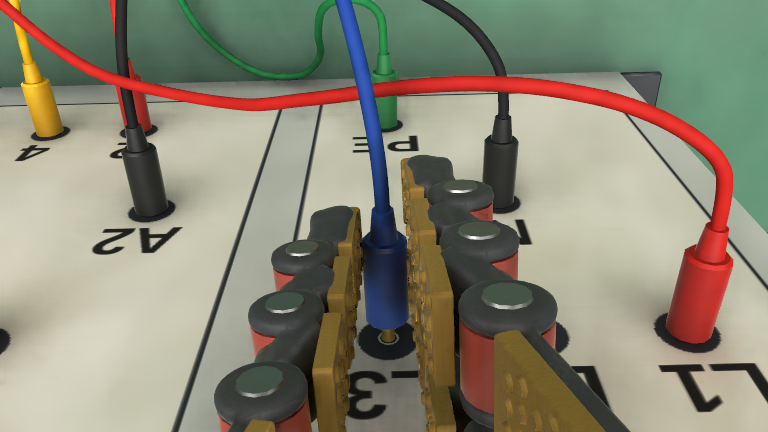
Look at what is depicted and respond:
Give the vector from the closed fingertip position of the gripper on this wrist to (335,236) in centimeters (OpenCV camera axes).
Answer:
(-1.2, -0.7, -0.7)

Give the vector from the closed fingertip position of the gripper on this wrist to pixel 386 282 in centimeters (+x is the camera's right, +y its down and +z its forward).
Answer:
(0.1, 0.6, 1.5)

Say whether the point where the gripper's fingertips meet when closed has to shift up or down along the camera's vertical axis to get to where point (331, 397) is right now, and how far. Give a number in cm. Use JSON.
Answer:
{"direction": "down", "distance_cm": 1.9}

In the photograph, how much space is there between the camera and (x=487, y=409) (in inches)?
4.00

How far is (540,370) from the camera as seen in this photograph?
85 millimetres

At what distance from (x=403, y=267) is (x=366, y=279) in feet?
0.037

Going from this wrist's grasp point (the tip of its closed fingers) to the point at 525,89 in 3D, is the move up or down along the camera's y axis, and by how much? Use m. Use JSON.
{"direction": "up", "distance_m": 0.044}

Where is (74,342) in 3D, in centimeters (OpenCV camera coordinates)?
(-9.4, 3.9, 20.3)

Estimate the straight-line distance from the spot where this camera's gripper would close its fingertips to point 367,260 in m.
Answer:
0.014

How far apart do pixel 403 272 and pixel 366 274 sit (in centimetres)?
1.0

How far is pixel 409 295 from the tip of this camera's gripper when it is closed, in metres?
0.014

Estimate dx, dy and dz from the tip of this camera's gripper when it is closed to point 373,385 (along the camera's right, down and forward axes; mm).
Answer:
(-3, 35, 16)

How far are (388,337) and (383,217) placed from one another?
42 millimetres

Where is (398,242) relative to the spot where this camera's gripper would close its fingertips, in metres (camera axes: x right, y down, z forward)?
(0.004, -0.005, 0.013)

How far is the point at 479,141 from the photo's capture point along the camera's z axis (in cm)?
31.9

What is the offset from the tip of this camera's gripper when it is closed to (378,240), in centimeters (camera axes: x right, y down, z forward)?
(-0.1, -0.5, 1.1)

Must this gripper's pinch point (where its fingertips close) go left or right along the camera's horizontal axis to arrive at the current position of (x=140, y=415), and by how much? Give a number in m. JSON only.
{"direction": "left", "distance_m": 0.065}

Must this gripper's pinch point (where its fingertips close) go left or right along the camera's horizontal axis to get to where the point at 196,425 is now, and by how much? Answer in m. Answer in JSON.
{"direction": "left", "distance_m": 0.049}

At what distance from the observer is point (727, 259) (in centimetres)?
18.4

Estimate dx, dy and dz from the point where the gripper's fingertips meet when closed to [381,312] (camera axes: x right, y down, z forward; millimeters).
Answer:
(-1, 15, 20)
